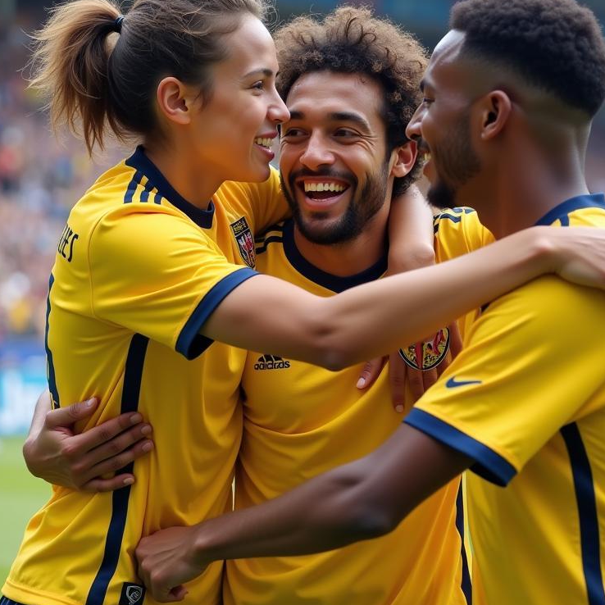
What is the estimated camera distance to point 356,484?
2.34 metres

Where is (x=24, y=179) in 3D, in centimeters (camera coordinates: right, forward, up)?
(-572, 2346, 254)

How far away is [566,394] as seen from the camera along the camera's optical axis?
223cm

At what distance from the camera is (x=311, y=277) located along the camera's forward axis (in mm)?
3477

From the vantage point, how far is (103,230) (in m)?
2.87

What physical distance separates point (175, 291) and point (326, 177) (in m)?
0.90

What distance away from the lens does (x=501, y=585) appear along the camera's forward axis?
97.0 inches

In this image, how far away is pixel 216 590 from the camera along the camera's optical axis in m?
3.26

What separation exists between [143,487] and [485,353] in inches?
46.4

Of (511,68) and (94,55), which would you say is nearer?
(511,68)

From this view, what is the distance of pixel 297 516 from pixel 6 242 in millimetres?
19629

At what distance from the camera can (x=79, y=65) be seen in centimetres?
335

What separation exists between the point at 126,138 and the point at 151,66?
0.97 feet

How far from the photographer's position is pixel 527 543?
2.39 metres

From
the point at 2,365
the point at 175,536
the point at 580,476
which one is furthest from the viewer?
the point at 2,365

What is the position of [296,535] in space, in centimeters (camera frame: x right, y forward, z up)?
(-1, 247, -51)

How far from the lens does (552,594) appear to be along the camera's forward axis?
7.75ft

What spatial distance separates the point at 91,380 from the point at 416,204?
4.00ft

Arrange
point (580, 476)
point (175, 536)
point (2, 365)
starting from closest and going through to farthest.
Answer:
point (580, 476) → point (175, 536) → point (2, 365)

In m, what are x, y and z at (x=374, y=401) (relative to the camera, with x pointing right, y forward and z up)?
(0.20, 3.22, -0.28)

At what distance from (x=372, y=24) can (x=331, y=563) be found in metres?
1.72

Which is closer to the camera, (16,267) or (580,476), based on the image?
(580,476)

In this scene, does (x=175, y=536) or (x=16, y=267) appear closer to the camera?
(x=175, y=536)
